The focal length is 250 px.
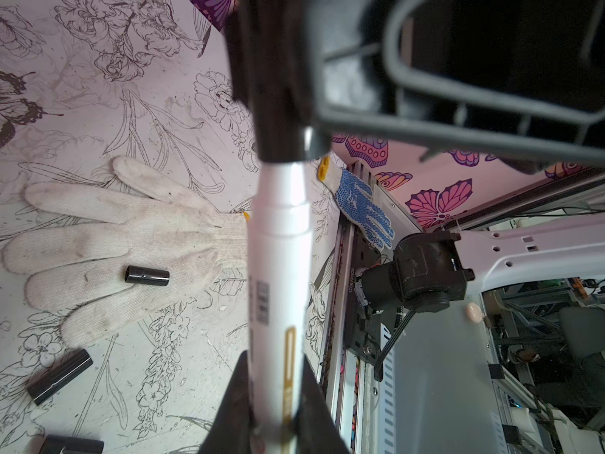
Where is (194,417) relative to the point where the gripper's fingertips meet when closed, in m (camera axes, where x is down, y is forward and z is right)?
(0.104, 0.117, -0.080)

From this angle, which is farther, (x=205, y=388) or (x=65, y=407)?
(x=205, y=388)

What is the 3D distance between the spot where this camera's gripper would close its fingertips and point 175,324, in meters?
0.17

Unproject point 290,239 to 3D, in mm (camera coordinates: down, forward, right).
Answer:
(2, 48, -3)

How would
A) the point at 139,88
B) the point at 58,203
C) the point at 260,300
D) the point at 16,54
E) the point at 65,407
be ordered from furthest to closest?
the point at 139,88
the point at 16,54
the point at 58,203
the point at 65,407
the point at 260,300

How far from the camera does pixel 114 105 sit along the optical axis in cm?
25.4

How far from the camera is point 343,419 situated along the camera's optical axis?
0.33 meters

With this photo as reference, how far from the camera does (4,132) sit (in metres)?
0.18

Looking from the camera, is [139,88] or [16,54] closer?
[16,54]

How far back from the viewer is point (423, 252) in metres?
0.35

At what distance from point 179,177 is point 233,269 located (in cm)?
11.8

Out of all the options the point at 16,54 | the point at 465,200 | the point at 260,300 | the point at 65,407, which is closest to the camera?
the point at 260,300

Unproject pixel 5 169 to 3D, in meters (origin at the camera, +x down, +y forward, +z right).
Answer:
(-0.042, 0.173, -0.235)

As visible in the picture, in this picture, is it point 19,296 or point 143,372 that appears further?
point 143,372

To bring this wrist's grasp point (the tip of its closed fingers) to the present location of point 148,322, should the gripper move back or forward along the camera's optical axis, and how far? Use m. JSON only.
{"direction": "forward", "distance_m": 0.116}

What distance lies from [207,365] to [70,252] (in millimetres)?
147

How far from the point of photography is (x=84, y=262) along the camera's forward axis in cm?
18.7

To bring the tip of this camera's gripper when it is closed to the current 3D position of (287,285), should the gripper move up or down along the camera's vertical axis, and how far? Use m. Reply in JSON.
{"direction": "up", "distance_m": 0.038}

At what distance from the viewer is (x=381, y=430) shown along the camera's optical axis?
0.36m

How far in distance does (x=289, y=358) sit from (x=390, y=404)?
0.42 m

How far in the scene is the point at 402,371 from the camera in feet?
1.45

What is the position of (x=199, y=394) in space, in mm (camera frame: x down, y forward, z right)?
(139, 220, -93)

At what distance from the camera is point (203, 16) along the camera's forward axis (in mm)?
422

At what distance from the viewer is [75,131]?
218 mm

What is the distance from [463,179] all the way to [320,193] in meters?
0.37

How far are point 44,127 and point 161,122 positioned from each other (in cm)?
11.2

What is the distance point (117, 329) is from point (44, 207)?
106 mm
